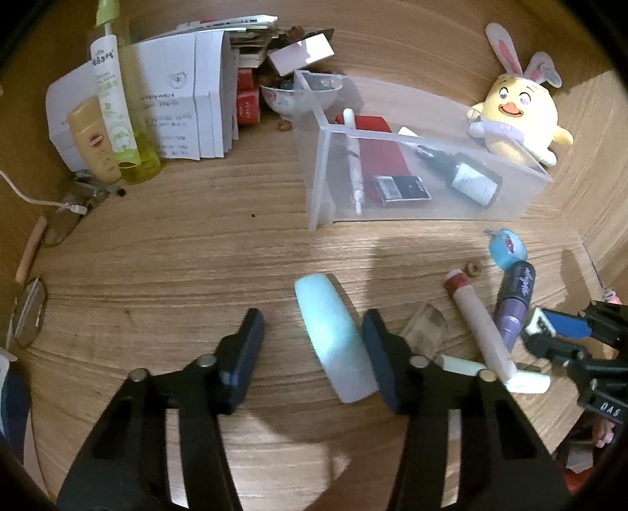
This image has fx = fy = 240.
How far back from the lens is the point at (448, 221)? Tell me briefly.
Close to 19.2 centimeters.

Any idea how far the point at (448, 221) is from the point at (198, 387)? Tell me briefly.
About 21.7 centimeters apart.

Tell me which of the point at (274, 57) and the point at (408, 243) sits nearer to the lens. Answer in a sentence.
That's the point at (408, 243).

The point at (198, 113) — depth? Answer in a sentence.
The depth is 17.4 centimeters.

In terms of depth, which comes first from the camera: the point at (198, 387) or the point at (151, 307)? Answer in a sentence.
The point at (198, 387) is closer to the camera.

